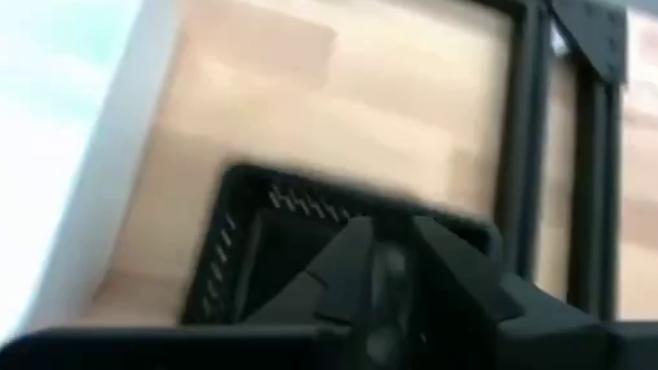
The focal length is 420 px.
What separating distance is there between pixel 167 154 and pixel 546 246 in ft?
0.717

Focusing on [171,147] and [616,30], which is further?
[616,30]

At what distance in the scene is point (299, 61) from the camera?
25.9cm

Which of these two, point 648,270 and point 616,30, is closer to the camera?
point 648,270

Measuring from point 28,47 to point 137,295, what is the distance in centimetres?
14.3

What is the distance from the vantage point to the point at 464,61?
27.5cm

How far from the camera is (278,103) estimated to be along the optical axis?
0.824ft

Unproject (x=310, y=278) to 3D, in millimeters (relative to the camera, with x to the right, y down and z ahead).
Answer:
(-3, 16, 74)

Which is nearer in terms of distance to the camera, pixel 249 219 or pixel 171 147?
pixel 249 219

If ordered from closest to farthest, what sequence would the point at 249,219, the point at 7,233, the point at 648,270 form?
the point at 249,219 < the point at 7,233 < the point at 648,270

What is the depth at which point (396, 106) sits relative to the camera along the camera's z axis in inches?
10.28

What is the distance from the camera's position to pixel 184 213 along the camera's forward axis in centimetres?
23.0

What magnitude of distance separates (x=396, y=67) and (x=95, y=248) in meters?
0.192

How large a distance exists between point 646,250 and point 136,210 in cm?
30.2

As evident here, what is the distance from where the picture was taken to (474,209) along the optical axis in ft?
0.819

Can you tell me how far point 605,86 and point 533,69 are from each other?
0.052m

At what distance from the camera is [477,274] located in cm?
7.3

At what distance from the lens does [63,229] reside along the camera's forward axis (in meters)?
0.148

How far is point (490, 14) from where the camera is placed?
285 mm

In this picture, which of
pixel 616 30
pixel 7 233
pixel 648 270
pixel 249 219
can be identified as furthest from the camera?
pixel 616 30

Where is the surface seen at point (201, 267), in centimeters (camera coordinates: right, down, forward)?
(-5.0, 3.2, 17.3)

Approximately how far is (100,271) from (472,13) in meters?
0.271

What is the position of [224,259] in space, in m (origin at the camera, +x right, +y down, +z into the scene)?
(-0.042, 0.030, 0.178)
